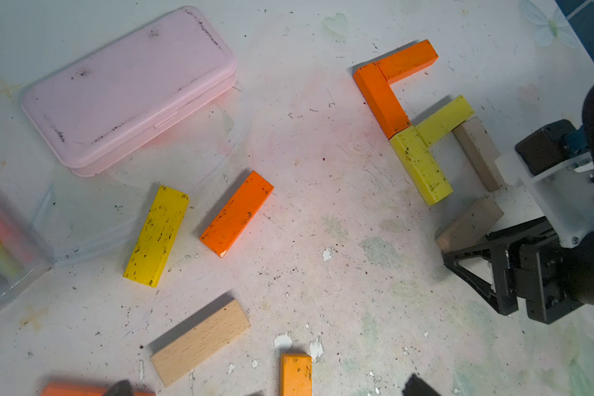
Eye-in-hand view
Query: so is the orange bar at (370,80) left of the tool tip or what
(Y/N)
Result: N
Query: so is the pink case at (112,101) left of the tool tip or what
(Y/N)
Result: Y
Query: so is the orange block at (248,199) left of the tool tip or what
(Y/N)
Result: Y
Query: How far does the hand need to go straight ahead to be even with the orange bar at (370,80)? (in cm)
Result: 31.1 cm
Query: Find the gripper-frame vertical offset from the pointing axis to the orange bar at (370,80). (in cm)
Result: up: 8.6 cm
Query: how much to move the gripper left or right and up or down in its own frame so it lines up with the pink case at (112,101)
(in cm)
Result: left: 14.8 cm / up: 7.0 cm
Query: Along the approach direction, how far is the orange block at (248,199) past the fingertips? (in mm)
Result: 201 mm
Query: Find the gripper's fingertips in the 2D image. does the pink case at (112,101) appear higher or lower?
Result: higher
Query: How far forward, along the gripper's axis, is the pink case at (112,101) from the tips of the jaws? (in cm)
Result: 22.1 cm
